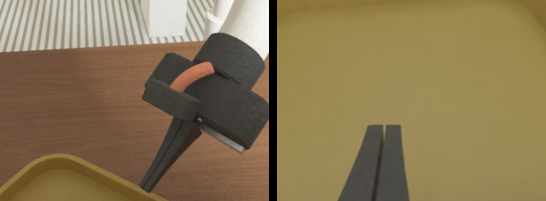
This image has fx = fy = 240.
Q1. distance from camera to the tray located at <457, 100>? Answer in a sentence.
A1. It's about 18.9 centimetres away.

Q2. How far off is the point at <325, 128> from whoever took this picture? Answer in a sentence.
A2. I'd estimate 16.8 centimetres.

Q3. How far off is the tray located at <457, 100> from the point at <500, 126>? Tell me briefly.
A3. Approximately 3.6 centimetres.

